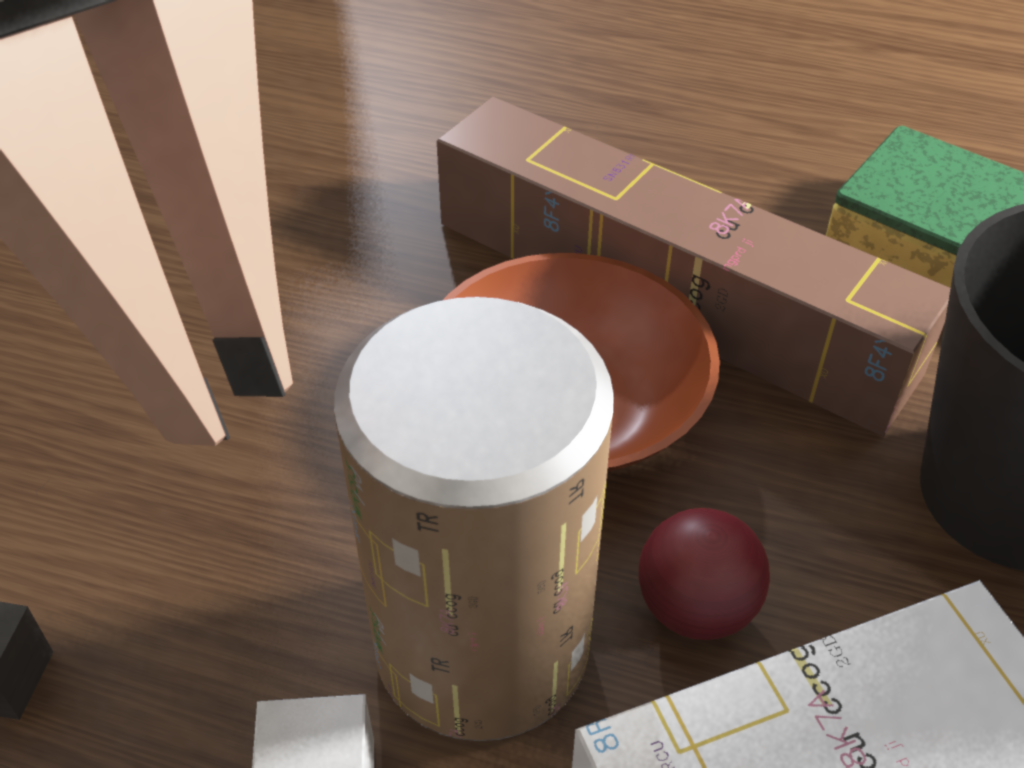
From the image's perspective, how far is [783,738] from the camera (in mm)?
286

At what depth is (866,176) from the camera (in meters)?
0.478

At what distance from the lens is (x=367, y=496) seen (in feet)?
0.894

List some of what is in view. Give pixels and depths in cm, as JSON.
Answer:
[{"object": "can", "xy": [477, 508], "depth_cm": 25.8}, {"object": "box", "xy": [707, 249], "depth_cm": 42.5}]

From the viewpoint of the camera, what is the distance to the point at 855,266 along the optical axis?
419 millimetres

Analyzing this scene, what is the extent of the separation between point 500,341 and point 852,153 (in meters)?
0.312

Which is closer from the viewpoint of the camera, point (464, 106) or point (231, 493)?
point (231, 493)

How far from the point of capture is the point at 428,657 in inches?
12.25

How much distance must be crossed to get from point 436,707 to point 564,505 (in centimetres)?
9.4

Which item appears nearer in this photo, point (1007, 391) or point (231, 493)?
point (1007, 391)

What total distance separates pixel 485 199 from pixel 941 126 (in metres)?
0.229

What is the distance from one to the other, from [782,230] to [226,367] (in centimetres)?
23.5

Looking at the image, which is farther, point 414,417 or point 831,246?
point 831,246

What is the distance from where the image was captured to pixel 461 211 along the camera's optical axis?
1.603 ft

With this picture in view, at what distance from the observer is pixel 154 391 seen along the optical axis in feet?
0.813

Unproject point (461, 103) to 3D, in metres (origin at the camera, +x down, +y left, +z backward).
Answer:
(-0.134, 0.024, -0.563)

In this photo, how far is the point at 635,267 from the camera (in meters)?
0.444

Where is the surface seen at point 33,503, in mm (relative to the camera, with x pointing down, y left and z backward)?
(41, 164, -404)
